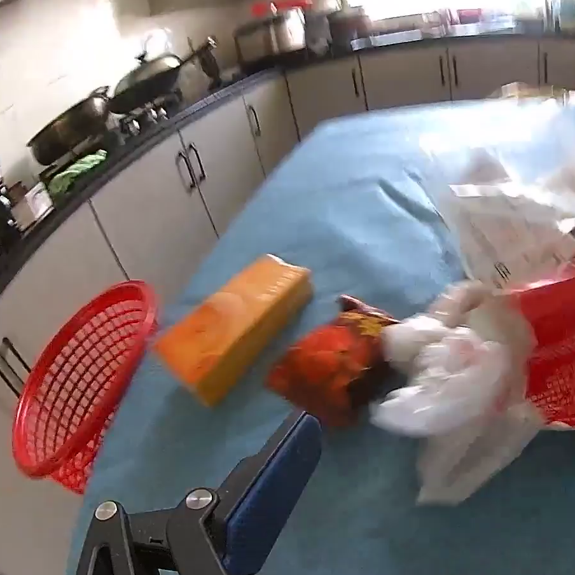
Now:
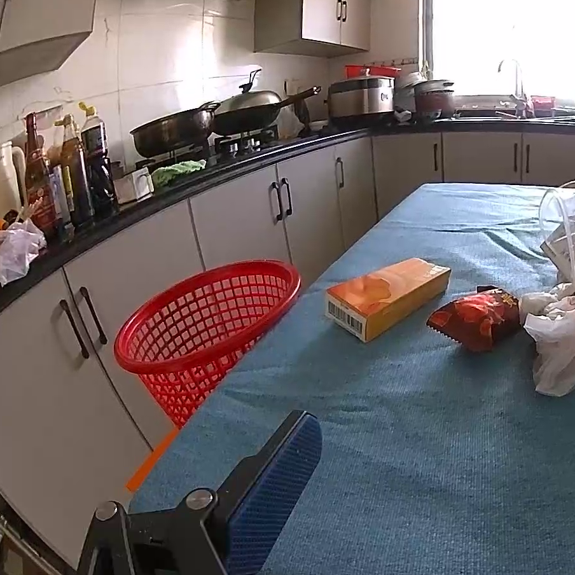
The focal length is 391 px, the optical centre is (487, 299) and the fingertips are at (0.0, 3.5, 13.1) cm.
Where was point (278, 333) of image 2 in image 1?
[130, 399]
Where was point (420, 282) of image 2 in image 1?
[265, 303]
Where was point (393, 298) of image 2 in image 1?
[229, 341]
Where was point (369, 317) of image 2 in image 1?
[198, 382]
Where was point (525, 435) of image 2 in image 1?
[411, 569]
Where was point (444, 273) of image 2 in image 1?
[300, 280]
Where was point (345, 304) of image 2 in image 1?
[172, 367]
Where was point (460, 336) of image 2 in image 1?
[309, 403]
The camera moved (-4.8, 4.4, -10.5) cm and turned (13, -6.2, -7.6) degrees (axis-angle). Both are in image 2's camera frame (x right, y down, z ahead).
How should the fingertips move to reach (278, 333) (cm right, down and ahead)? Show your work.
Match in image 1: (130, 399)
Lens distortion: too large to triangulate
Depth ≈ 26.7 cm
Right of the camera ≈ -15.9 cm
Down from the camera ≈ 2.6 cm
Offset = (right, down, depth) − fingertips = (-15.9, 2.6, 26.7) − (0.0, 3.5, 13.1) = (-15.9, -0.9, 13.6) cm
Between the fingers? no
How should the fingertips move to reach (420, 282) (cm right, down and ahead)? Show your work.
Match in image 1: (265, 303)
Lens distortion: too large to triangulate
Depth ≈ 30.6 cm
Right of the camera = (x − centre x) × depth / focal length = (420 − 487) × 30.6 / 391 = -5.2 cm
Down from the camera = (y − centre y) × depth / focal length = (282 − 299) × 30.6 / 391 = -1.3 cm
Offset = (right, down, depth) − fingertips = (-5.2, -1.3, 30.6) − (0.0, 3.5, 13.1) = (-5.2, -4.8, 17.5) cm
Between the fingers? no
